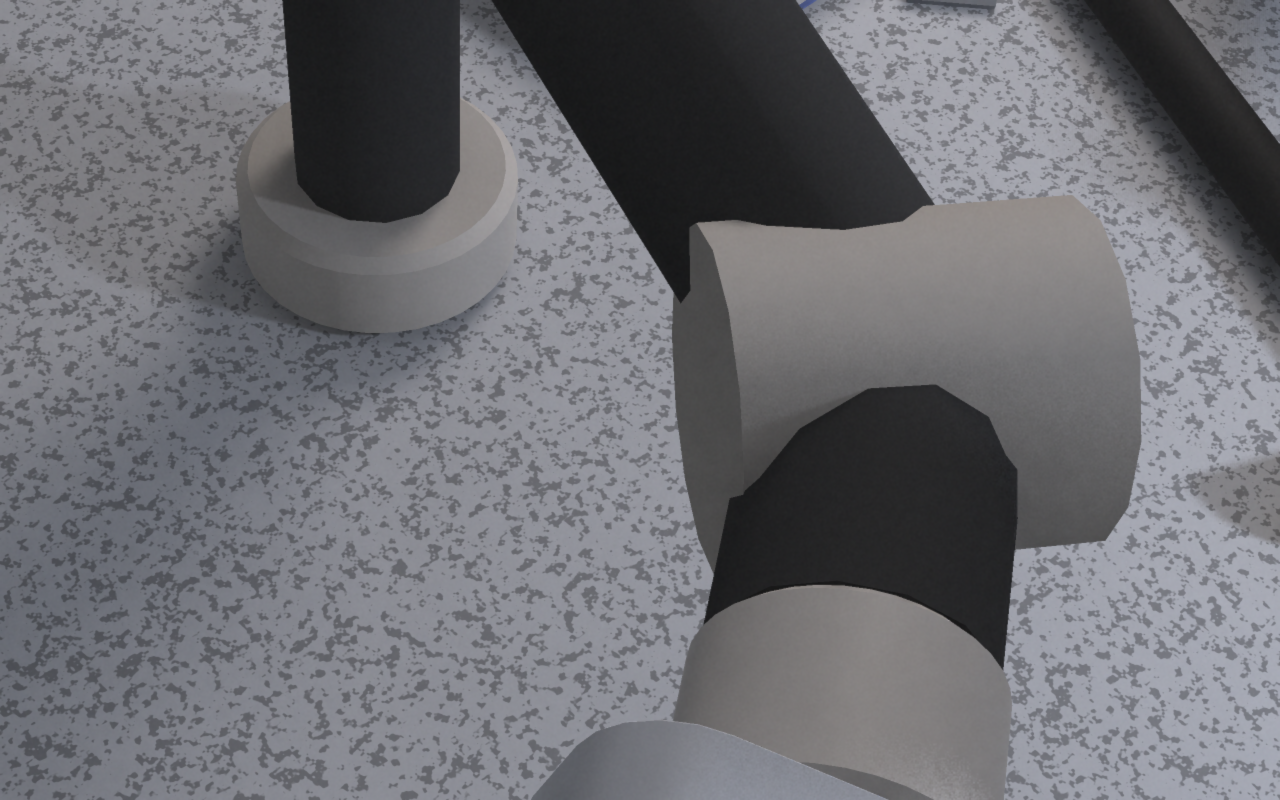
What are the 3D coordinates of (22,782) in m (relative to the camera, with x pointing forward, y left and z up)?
(0.602, 0.168, -0.104)

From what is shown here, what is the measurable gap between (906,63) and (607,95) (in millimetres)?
397

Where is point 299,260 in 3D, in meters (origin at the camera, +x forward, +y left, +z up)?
(0.691, 0.106, 0.044)

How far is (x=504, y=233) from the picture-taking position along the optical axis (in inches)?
28.13

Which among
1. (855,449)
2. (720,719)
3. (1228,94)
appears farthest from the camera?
(1228,94)

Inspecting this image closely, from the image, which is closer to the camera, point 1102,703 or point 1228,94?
point 1102,703

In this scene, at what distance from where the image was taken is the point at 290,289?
0.70m

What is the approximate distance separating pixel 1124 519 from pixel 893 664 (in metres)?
0.35

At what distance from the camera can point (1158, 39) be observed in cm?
79.8

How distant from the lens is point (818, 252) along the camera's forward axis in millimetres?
408

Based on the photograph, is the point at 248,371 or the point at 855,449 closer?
the point at 855,449

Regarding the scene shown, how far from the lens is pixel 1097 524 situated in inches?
16.64

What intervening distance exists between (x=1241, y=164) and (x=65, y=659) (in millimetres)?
422

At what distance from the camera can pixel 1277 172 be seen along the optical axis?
2.470 ft

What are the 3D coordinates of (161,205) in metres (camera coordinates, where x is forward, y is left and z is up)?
(0.746, 0.161, 0.066)

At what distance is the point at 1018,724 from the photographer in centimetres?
63.4

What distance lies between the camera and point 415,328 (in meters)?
0.71

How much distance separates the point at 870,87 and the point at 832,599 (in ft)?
1.54

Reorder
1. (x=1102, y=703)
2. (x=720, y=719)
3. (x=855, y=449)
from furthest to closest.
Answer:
(x=1102, y=703), (x=855, y=449), (x=720, y=719)

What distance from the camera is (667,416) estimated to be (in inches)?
27.55

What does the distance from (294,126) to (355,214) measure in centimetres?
3.3

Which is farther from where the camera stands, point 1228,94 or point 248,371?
point 1228,94

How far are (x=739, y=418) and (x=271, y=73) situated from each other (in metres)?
0.44
